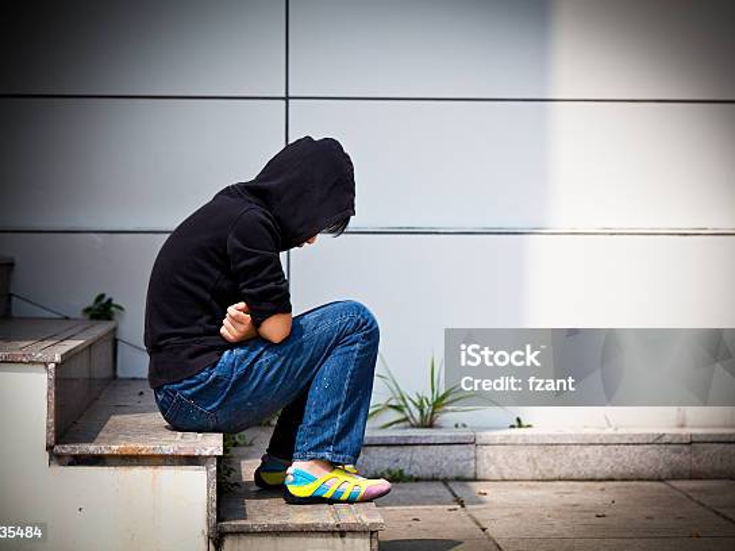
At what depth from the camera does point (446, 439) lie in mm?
5835

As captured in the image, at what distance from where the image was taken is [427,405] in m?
6.08

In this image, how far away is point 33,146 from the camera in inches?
236

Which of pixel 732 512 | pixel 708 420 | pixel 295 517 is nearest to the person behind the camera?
pixel 295 517

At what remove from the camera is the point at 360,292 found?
6.09m

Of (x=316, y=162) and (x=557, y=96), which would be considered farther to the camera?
(x=557, y=96)

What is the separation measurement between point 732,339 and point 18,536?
13.1ft

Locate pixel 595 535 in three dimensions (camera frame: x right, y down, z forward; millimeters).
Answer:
(944, 1078, 4760)

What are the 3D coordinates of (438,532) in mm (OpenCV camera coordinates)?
(297, 1077, 4808)

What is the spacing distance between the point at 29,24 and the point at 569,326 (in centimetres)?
327

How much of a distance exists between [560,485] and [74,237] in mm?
2801

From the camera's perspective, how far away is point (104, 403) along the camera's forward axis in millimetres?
5007

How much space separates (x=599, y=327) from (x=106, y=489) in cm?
318

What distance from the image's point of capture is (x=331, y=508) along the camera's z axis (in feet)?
13.1

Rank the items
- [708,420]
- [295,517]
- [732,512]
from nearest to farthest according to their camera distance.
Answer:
1. [295,517]
2. [732,512]
3. [708,420]

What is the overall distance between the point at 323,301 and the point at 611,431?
166 centimetres

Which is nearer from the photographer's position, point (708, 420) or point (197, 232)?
point (197, 232)

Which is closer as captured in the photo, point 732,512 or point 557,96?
point 732,512

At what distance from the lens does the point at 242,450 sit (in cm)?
527

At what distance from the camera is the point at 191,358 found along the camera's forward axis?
389cm

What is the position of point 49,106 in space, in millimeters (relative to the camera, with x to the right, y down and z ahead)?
(-1663, -886, 6008)

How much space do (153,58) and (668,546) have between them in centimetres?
354

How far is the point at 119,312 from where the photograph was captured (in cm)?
601
